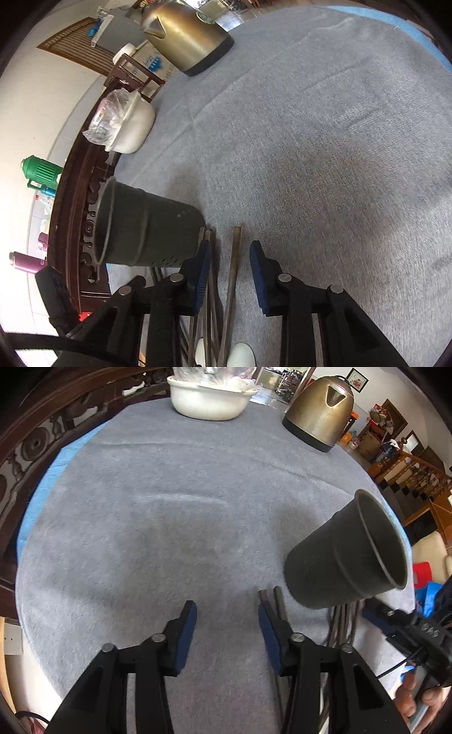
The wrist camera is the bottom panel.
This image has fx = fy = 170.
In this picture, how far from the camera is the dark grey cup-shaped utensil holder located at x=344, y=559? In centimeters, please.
9.7 cm
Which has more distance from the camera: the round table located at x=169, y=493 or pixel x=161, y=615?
the round table located at x=169, y=493
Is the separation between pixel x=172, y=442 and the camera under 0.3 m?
yes
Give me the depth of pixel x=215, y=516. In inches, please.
6.6 in
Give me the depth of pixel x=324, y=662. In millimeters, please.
63 mm
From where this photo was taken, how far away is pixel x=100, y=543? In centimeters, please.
12.9 cm
